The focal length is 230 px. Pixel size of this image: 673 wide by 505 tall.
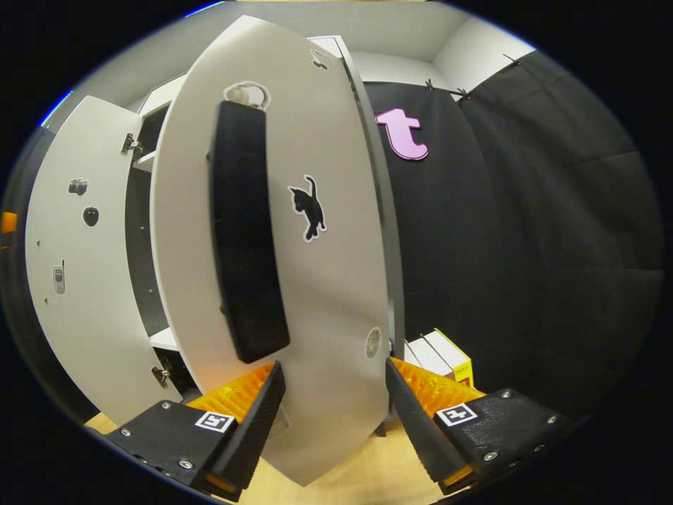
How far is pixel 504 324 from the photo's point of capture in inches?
28.89

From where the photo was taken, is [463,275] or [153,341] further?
[463,275]

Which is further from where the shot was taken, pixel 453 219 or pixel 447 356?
pixel 453 219

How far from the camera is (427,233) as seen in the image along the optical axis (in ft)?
2.54

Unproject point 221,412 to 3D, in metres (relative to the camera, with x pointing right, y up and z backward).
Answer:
(-0.055, -0.088, -0.071)

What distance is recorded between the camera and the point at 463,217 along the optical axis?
30.37 inches

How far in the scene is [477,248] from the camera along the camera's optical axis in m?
0.76

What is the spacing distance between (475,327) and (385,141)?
3.068 ft

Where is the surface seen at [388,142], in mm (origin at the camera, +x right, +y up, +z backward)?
(213, 501, -778)

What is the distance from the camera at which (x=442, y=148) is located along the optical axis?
78.7cm

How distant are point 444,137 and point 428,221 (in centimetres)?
47.4

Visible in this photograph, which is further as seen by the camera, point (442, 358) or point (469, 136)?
point (469, 136)

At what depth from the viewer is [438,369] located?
0.32 meters

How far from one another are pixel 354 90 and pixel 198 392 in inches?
33.37

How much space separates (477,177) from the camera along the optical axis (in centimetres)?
77.5

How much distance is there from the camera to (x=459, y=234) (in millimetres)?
770

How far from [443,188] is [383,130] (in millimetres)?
362
